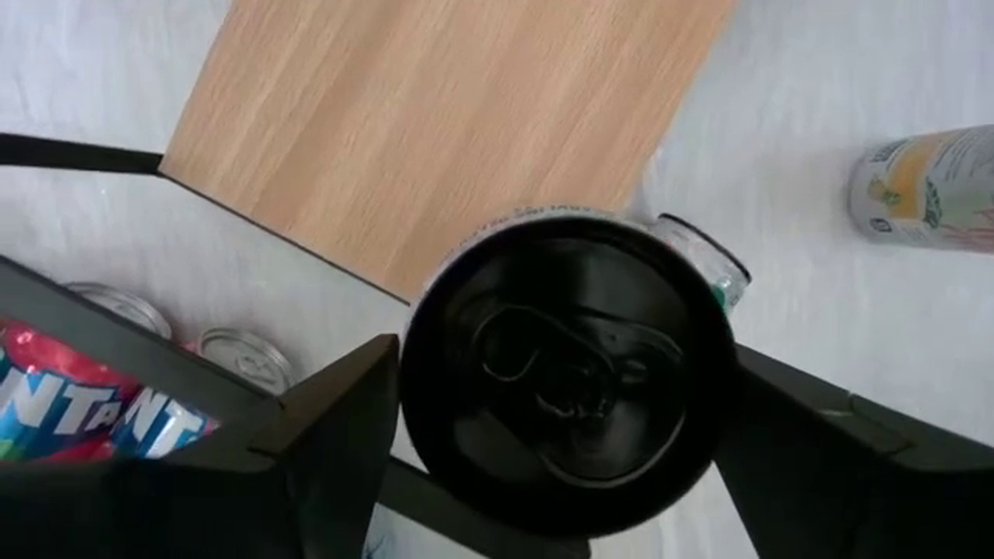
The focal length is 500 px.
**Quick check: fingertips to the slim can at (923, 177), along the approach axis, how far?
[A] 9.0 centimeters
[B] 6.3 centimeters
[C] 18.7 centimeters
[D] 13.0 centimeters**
[D]

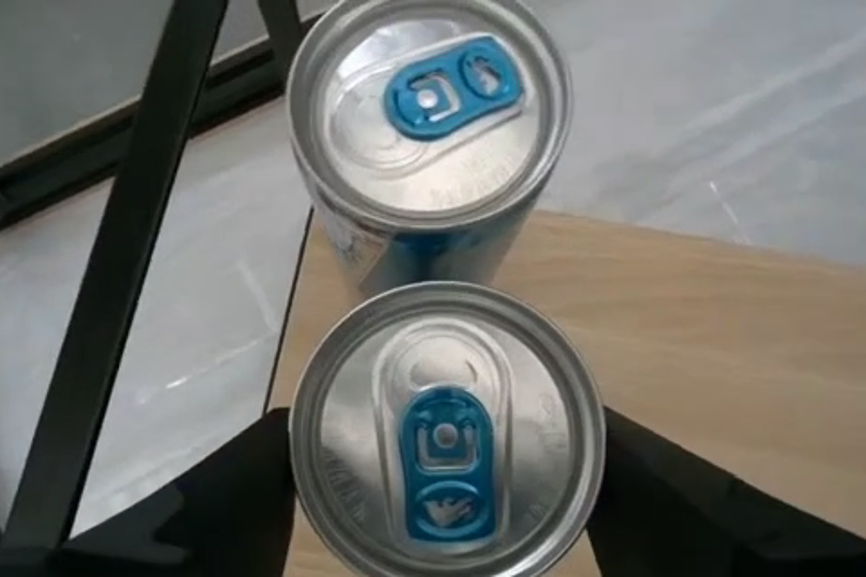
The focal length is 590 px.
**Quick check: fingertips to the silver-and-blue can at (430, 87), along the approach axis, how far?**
1.7 centimeters.

